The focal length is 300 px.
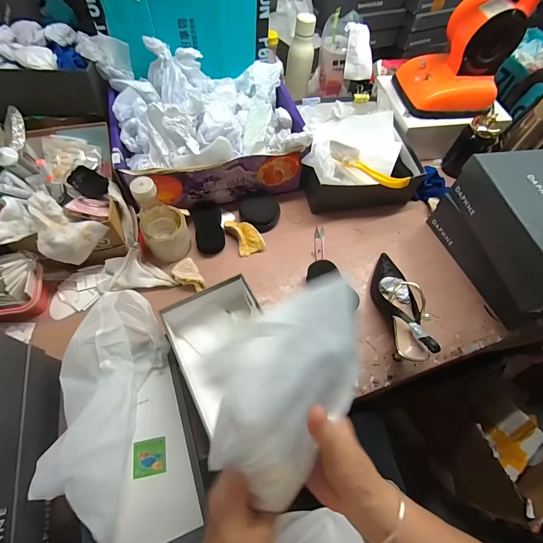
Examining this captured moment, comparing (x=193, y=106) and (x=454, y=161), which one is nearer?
(x=193, y=106)

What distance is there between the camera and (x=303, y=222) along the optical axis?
2.375 feet

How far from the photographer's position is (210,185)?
0.663 meters

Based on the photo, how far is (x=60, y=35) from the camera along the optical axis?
647 mm

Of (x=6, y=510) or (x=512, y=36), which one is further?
(x=512, y=36)

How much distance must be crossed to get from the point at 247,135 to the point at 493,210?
50.5 cm

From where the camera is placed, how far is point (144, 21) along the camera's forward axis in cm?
61.9

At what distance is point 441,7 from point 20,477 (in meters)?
1.385

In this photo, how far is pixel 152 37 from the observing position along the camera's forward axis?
62.7cm

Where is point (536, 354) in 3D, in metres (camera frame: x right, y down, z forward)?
(0.666, 0.207, 0.765)

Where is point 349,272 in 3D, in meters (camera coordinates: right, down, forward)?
(0.169, 0.002, 0.665)

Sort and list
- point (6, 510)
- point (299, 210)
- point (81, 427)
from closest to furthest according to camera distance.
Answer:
point (6, 510) → point (81, 427) → point (299, 210)

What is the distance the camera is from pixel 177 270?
24.55 inches

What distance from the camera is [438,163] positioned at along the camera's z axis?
0.834 metres

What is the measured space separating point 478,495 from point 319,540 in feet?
2.372

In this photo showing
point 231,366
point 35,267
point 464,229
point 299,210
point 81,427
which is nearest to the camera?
point 231,366

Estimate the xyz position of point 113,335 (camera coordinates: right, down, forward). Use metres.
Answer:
(-0.262, 0.107, 0.505)

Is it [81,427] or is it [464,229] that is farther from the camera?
[464,229]

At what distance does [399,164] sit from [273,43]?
17.25 inches

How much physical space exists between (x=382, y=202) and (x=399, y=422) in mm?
847

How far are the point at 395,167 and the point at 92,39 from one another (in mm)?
716

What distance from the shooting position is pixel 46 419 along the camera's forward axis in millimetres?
465

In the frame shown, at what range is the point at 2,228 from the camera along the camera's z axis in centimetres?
51.3
